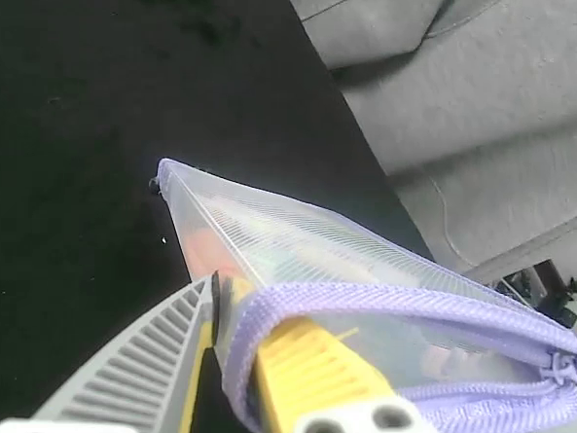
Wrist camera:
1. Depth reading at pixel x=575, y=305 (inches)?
60
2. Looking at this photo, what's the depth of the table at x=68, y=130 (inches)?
13
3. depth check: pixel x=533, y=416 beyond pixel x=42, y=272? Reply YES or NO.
NO
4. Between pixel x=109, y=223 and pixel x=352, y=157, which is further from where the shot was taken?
pixel x=352, y=157
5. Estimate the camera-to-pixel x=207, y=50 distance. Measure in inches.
16
